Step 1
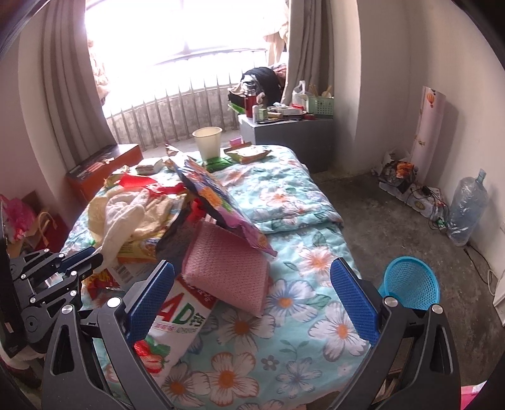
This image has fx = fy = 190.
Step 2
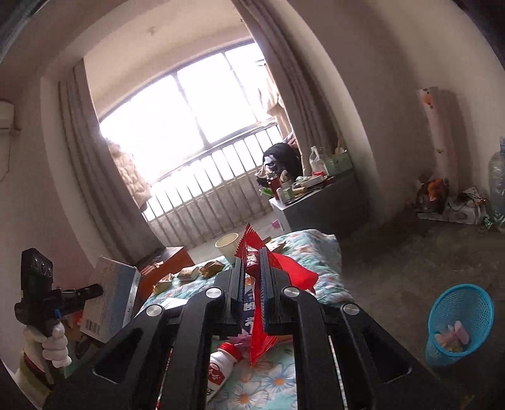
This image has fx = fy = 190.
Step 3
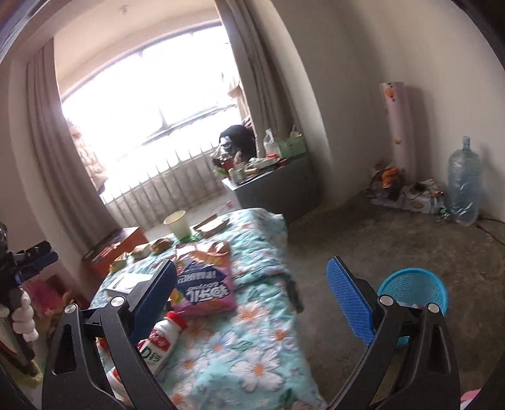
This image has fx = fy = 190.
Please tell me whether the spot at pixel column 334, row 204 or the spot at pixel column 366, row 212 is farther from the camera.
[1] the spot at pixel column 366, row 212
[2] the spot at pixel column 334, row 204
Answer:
[2]
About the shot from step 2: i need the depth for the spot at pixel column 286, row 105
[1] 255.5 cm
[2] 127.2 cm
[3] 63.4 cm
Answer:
[2]
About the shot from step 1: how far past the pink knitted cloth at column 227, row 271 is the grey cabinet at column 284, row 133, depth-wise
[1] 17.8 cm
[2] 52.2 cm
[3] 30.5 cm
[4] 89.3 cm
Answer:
[4]
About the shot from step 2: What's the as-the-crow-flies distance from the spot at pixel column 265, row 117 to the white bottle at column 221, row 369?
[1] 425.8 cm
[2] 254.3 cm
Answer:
[2]
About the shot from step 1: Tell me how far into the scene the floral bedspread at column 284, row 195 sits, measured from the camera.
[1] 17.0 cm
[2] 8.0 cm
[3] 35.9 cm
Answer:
[3]
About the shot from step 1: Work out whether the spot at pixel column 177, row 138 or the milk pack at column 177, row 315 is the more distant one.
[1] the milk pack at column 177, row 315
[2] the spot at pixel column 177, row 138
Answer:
[2]
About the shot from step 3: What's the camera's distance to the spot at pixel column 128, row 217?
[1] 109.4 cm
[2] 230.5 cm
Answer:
[2]
